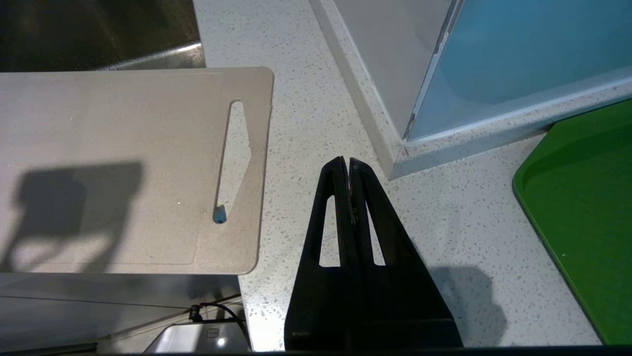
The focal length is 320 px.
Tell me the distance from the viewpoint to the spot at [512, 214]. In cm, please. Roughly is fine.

32

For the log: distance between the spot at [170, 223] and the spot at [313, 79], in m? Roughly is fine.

0.24

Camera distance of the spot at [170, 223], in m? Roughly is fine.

0.33

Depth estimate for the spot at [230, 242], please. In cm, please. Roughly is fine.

32

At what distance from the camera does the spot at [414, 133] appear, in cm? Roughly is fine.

30

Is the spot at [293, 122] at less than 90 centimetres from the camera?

yes

